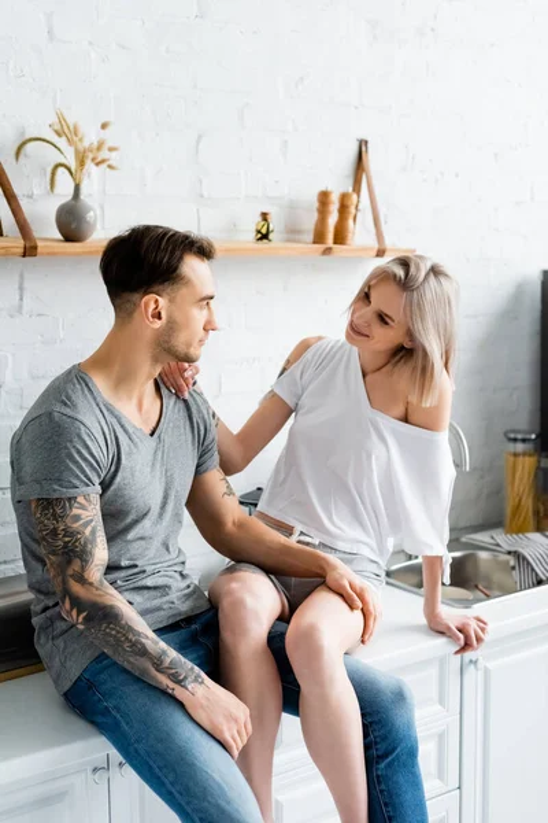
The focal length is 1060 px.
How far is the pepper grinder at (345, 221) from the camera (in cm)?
281.4
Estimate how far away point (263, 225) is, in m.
2.668
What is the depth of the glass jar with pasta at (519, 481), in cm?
329.9
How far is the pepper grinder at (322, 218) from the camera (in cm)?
277.7
